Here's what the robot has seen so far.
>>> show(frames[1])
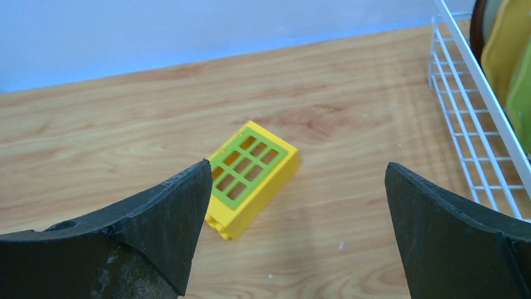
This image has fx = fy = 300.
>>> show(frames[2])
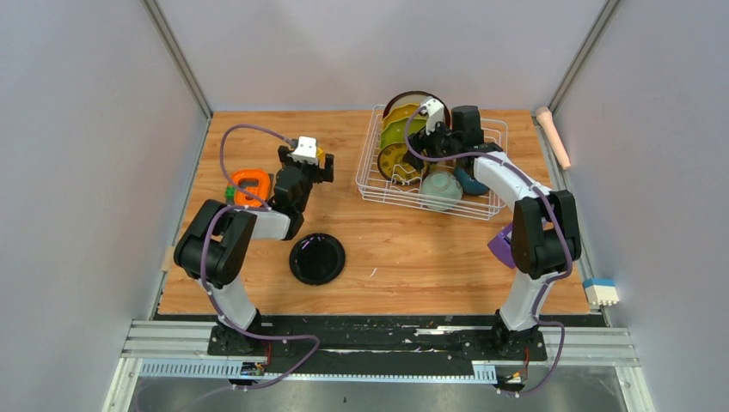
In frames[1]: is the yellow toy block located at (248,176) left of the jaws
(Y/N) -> Y
